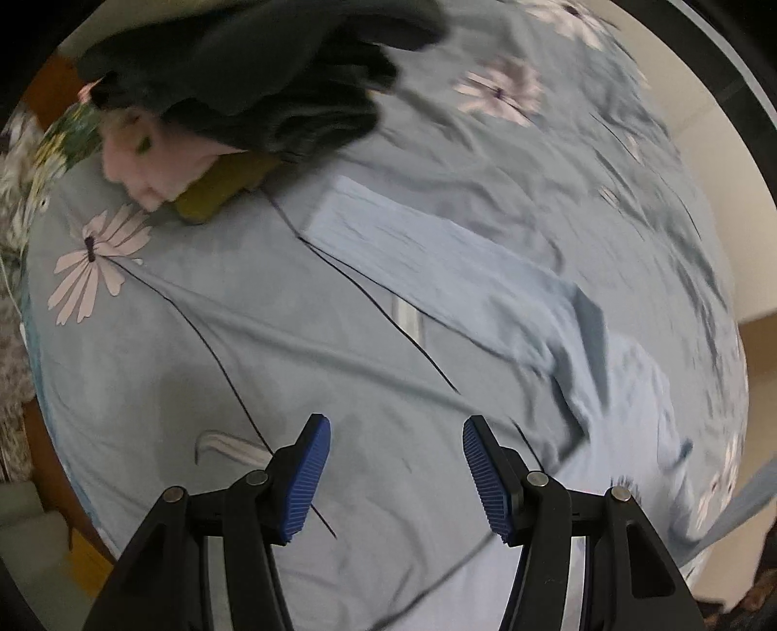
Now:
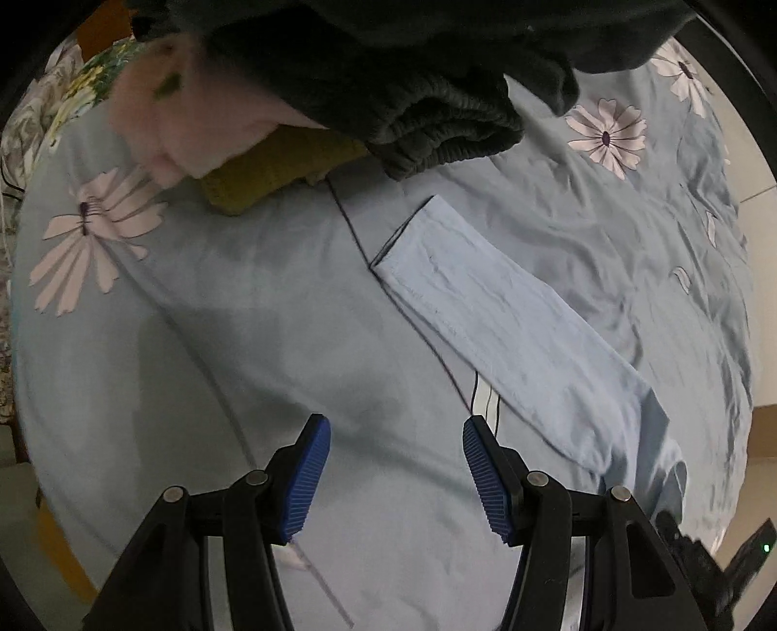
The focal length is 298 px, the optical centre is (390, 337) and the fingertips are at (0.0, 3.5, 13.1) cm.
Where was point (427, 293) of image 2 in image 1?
[343, 244]
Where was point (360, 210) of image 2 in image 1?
[287, 200]
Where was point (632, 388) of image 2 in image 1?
[557, 290]
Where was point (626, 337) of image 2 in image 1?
[542, 249]
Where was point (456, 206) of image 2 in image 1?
[358, 179]
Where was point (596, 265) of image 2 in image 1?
[491, 195]
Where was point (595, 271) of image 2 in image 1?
[491, 200]
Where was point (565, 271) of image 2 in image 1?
[463, 206]
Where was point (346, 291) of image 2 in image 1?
[284, 255]
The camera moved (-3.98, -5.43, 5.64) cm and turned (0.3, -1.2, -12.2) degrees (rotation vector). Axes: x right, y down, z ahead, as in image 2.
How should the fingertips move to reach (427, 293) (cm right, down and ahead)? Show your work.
Same point in image 1: (343, 244)
Lens distortion: small
Corrected for the turn = (343, 244) rotated by (-0.3, 1.2, 12.2) degrees = (370, 239)
Disparity in x = 370 - 427 = -57 px
Pixels from centre = 370 - 390 = -20 px
Depth = (focal length · move right - pixels from centre · move ahead) / disparity = (298 · (-3.98) - (-20) · 5.64) / (-57) = (-1186.04 - (-112.8)) / (-57) = -1073.24 / (-57) = 18.8 cm
Right of the camera = (x - centre x) · depth / focal length = (427 - 390) · 18.8 / 298 = 2.3 cm
Down from the camera = (y - centre y) · depth / focal length = (293 - 337) · 18.8 / 298 = -2.8 cm
Offset = (right, down, depth) - fingertips = (2.3, -2.8, 18.8) - (0.0, 3.5, 13.1) = (2.3, -6.3, 5.7) cm
Between the fingers? no
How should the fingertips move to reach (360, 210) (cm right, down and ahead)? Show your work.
Same point in image 1: (287, 200)
Lens distortion: too large to triangulate
Depth by eye ≈ 17.6 cm
Right of the camera ≈ -1.9 cm
Down from the camera ≈ -8.0 cm
Offset = (right, down, depth) - fingertips = (-1.9, -8.0, 17.6) - (0.0, 3.5, 13.1) = (-1.9, -11.5, 4.5) cm
Between the fingers? no
